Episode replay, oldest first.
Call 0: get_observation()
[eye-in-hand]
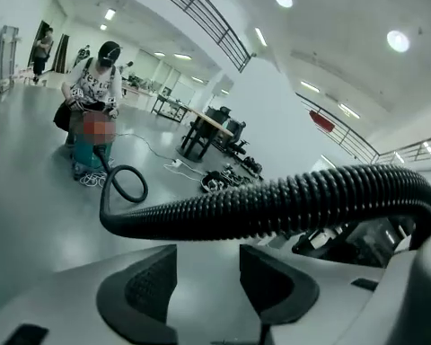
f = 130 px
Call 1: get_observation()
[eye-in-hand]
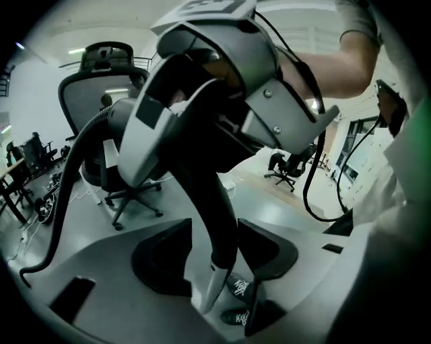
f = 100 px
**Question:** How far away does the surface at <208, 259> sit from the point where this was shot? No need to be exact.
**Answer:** 0.6 meters

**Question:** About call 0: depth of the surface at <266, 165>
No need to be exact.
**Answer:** 4.3 meters

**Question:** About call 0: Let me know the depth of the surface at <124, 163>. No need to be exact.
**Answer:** 1.3 meters

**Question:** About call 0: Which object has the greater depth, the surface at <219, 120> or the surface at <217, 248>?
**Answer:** the surface at <219, 120>

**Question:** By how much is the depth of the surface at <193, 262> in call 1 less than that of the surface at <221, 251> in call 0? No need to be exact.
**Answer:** 0.6 meters

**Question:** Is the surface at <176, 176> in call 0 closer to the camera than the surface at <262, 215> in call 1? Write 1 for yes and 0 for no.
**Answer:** 0

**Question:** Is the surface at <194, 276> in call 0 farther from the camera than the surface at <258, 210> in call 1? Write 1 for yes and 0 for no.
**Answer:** 0

